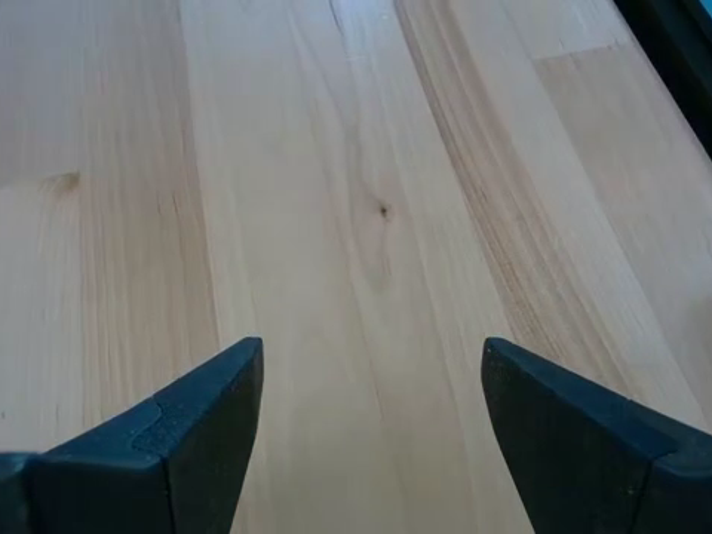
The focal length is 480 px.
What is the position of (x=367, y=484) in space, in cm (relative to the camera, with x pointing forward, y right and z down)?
(14.1, 0.3, 6.4)

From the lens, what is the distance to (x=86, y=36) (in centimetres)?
20.8

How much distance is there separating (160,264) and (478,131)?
0.129 m

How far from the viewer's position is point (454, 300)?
16.2 centimetres

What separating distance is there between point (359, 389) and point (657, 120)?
15.3cm

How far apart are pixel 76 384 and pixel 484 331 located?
13.4 cm

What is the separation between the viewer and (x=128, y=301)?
0.529 feet

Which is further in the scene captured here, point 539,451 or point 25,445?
point 25,445

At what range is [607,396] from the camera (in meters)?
0.078

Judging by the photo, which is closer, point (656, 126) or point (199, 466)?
point (199, 466)

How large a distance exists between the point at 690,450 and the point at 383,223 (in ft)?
0.400

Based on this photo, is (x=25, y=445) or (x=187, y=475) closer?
(x=187, y=475)

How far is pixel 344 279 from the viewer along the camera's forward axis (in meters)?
0.165

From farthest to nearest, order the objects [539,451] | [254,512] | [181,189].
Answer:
[181,189]
[254,512]
[539,451]

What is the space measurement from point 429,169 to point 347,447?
0.102 m

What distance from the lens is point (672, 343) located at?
0.158 m

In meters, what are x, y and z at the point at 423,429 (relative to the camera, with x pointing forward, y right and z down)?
(0.147, 0.020, 0.049)

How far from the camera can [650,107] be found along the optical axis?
193 millimetres

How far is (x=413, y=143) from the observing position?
0.186 meters

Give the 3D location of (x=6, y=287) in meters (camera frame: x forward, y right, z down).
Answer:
(0.163, -0.125, 0.007)

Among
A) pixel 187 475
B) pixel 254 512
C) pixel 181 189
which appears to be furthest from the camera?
pixel 181 189

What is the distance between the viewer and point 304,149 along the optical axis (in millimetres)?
185

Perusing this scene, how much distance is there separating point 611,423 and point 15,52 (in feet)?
0.854

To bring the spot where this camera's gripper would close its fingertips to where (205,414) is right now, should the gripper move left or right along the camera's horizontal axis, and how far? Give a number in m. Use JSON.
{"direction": "left", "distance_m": 0.025}

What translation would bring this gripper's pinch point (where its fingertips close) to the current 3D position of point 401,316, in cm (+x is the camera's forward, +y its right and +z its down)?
(5.0, 1.1, -0.4)

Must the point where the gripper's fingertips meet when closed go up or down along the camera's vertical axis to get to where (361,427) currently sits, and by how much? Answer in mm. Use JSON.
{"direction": "down", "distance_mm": 29}

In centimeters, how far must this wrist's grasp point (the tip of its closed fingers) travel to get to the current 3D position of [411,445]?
5.0
